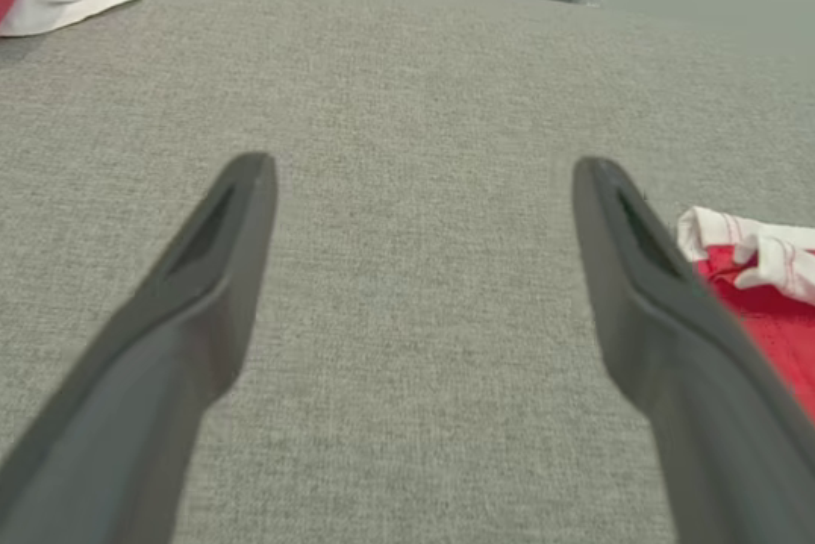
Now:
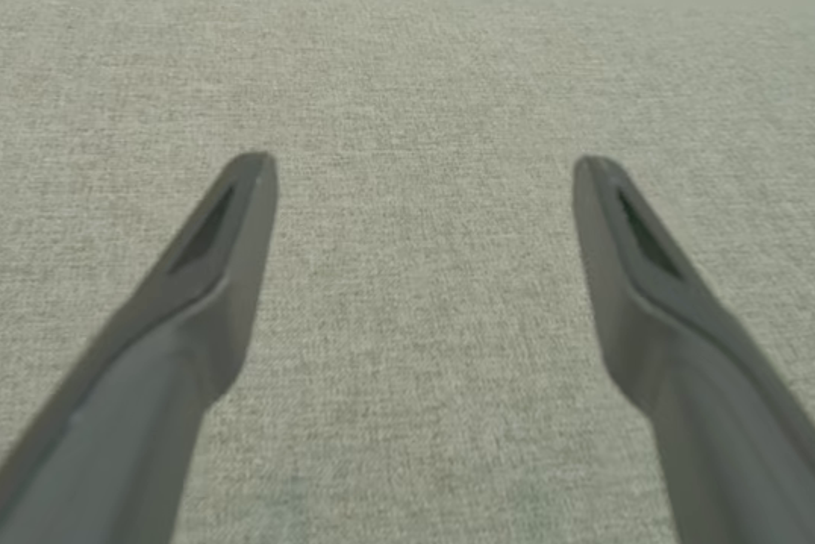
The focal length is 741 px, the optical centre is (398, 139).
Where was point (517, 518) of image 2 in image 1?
hidden
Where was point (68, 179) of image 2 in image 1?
[323, 118]
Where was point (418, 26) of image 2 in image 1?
[561, 45]
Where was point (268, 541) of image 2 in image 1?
[471, 340]
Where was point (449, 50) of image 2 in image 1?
[585, 65]
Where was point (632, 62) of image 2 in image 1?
[729, 91]
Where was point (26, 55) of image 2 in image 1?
[280, 32]
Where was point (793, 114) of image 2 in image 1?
out of view
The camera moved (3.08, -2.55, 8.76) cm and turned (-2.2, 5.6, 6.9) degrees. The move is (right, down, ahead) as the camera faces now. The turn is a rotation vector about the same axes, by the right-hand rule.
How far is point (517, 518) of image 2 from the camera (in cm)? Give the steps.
Same point in image 1: hidden, so can't triangulate
Estimated depth ~ 14.6 cm
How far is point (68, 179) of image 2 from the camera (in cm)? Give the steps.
Same point in image 1: (323, 118)
Lens distortion: small
With the camera's turn undone = (323, 118) rotated by (2.2, -5.6, -6.9) degrees = (245, 103)
Parallax in x = 245 - 68 = 177 px
Pixels from centre = 245 - 398 = -153 px
Depth = (focal length * move right - pixels from centre * move ahead) / parallax = (741 * 3.08 - (-153) * 8.76) / 177 = (2282.28 - (-1340.28)) / 177 = 3622.56 / 177 = 20.5 cm
